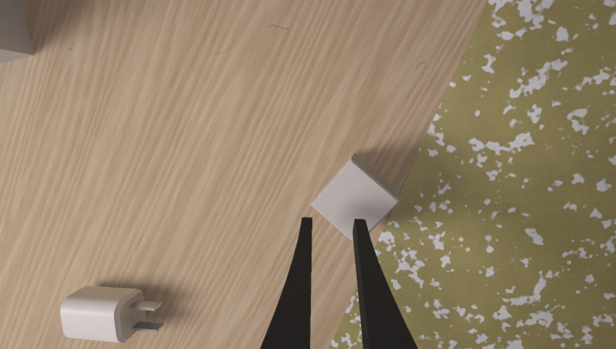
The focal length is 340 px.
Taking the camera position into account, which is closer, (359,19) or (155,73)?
(359,19)

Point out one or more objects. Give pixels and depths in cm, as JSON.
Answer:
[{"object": "charger", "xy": [107, 314], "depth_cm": 18.2}, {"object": "cube", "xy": [356, 196], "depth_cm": 14.3}]

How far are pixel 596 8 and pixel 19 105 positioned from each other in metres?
0.290

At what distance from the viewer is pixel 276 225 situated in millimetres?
181

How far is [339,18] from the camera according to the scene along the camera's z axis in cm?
15.9

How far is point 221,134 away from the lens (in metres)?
0.178

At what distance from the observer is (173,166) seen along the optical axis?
0.187 m

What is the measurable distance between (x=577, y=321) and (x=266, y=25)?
0.201 meters

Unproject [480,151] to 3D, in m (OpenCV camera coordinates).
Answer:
(0.078, -0.010, 0.155)

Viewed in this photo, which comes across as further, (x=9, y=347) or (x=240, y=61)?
(x=9, y=347)

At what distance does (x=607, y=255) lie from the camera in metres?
0.152

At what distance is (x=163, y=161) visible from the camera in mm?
187

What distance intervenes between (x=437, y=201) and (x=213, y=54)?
0.429 ft

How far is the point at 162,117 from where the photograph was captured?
18.3 centimetres

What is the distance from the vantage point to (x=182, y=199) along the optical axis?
189mm

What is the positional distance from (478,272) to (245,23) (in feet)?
0.537

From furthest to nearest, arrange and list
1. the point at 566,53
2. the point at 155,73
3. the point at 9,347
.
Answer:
1. the point at 9,347
2. the point at 155,73
3. the point at 566,53

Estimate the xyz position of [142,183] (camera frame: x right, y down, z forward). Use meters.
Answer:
(-0.092, 0.005, 0.192)
